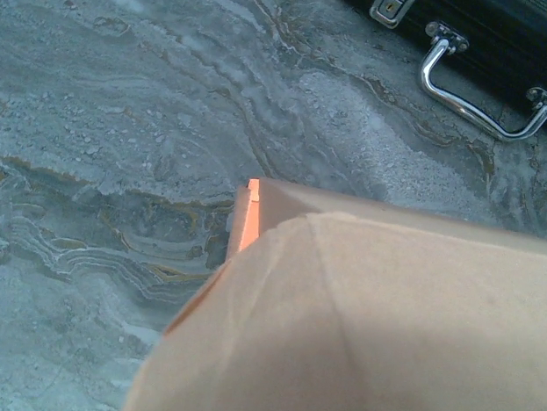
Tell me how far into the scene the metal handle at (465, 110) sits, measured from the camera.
~26.9 cm.
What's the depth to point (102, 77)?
~21.8 cm.
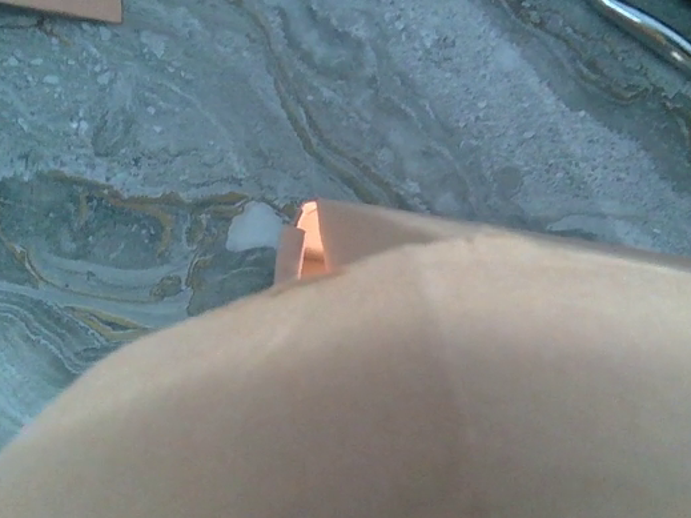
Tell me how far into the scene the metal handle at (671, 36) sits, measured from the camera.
~22.1 cm.
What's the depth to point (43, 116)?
~16.9 cm.
